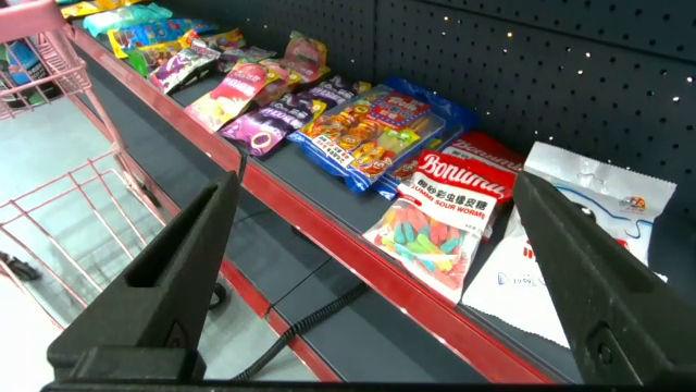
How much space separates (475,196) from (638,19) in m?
0.251

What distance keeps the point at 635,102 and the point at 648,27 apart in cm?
8.3

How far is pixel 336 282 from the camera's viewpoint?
34.21 inches

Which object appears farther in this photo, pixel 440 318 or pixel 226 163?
pixel 226 163

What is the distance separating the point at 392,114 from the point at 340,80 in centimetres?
18.9

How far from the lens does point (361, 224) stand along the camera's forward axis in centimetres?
45.2

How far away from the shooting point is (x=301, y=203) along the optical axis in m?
0.487

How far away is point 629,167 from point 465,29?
284mm

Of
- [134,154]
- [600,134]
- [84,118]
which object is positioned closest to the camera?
[600,134]

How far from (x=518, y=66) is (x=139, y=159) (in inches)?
46.94

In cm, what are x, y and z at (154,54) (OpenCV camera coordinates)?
(-43.3, -31.6, 79.6)

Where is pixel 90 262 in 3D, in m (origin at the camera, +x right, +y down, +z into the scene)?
(-0.748, 0.189, 1.036)

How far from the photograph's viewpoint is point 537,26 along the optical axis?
1.485ft

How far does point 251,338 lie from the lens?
880 millimetres

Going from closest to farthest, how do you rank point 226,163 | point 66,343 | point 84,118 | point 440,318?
point 66,343, point 440,318, point 226,163, point 84,118

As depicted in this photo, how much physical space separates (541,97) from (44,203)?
1.458m

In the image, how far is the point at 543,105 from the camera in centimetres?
50.0

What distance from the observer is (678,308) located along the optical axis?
0.075 metres

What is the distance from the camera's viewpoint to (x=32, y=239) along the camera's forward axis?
43.26 inches

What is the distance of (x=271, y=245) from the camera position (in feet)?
3.105

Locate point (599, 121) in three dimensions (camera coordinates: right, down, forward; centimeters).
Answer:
(32.0, -9.7, 46.3)

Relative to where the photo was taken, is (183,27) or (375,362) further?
(183,27)

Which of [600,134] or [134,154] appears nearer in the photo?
[600,134]
